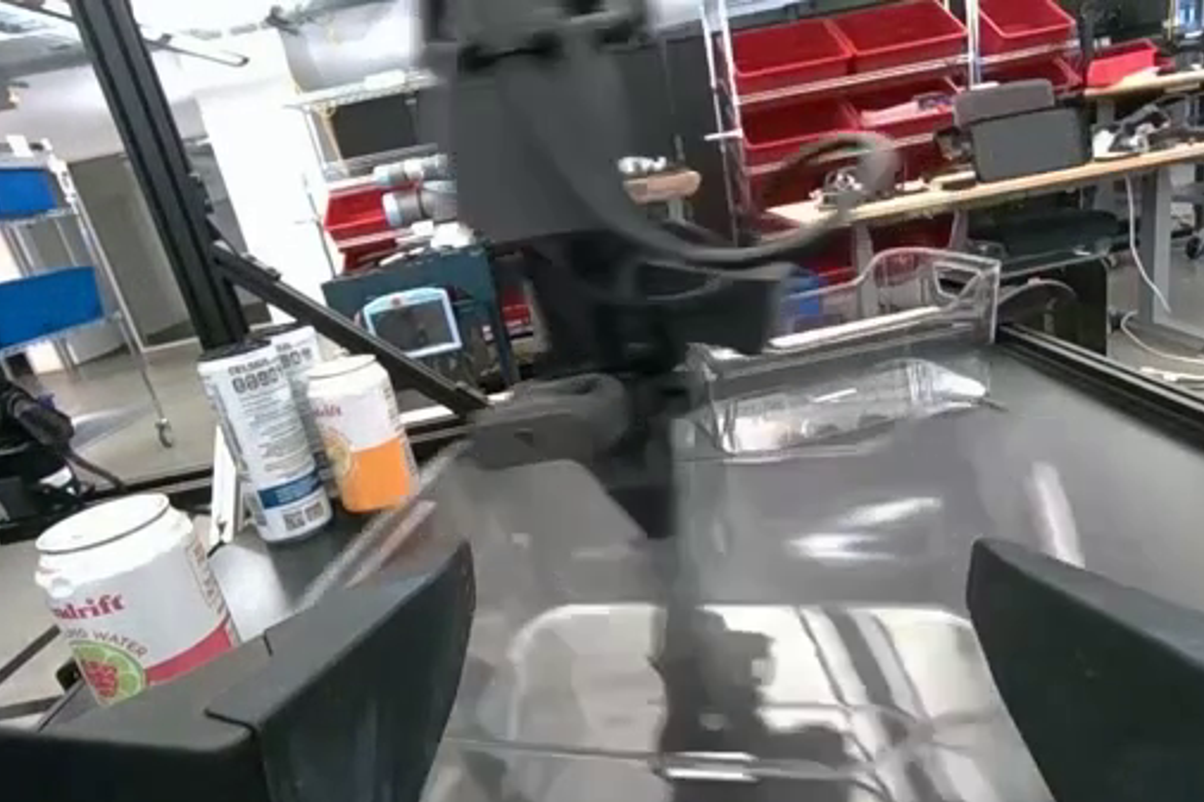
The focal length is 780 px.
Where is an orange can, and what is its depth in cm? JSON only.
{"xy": [353, 403], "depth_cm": 58.9}
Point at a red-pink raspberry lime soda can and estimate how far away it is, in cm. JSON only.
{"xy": [127, 581], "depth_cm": 33.5}
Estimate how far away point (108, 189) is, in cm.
363.6
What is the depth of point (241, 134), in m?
2.949
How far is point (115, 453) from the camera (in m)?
3.257
